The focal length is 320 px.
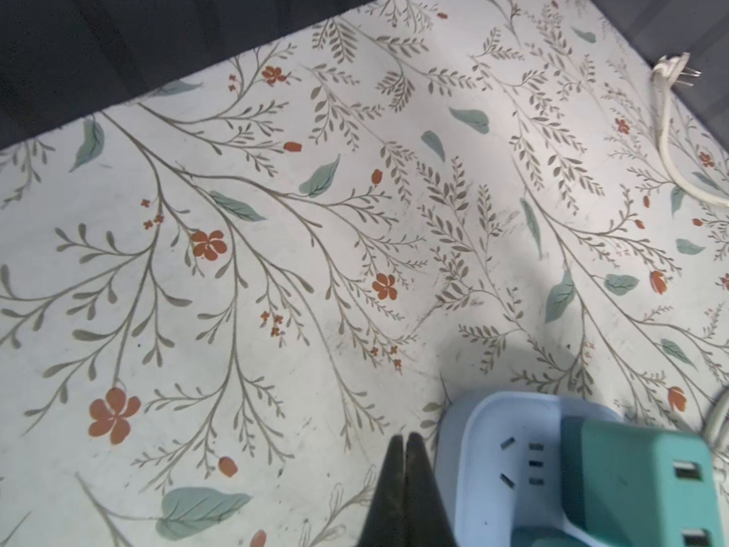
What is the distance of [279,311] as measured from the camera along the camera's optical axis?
0.554ft

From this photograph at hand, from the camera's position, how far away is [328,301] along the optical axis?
0.174 m

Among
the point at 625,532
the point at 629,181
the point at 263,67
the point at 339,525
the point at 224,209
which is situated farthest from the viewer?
the point at 629,181

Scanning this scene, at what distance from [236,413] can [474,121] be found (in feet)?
0.723

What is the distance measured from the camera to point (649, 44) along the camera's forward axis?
0.992 ft

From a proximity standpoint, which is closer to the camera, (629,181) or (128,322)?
(128,322)

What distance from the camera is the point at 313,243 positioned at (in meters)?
0.181

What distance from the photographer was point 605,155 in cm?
23.6

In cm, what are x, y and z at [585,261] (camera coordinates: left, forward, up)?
(-15.2, 20.5, 0.8)

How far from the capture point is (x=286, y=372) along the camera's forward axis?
16.2 cm

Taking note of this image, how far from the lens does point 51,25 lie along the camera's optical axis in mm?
177

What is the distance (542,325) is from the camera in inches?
7.38

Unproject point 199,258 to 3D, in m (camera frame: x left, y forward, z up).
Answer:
(0.079, 0.170, 0.007)

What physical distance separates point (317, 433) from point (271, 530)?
38 millimetres

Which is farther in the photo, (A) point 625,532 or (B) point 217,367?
(B) point 217,367

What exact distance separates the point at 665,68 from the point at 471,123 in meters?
0.229

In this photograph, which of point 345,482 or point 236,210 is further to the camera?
point 236,210

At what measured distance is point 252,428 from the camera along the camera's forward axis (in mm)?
154

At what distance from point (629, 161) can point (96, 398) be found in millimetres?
362

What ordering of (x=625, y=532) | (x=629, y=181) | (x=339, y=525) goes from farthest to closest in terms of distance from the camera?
1. (x=629, y=181)
2. (x=339, y=525)
3. (x=625, y=532)

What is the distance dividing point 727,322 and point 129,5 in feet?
1.415

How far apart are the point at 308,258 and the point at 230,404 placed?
0.073 m

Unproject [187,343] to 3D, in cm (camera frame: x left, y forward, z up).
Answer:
(7.8, 16.0, -2.9)
